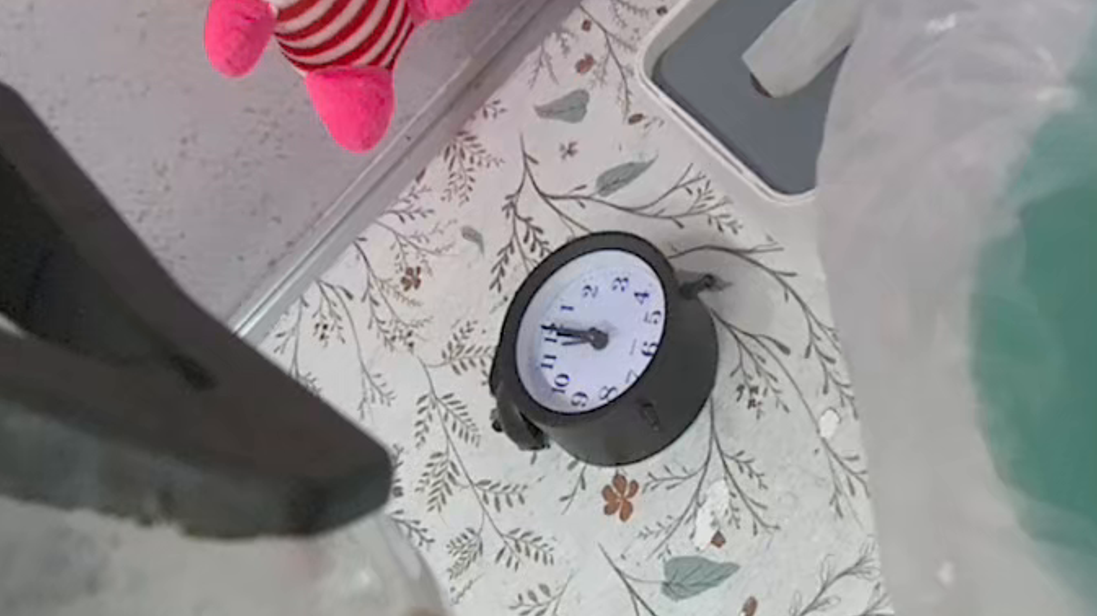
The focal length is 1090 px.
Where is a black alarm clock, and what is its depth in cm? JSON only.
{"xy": [600, 378], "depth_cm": 44.8}
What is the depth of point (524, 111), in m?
0.58
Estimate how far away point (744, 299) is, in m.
0.47
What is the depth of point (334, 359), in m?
0.57
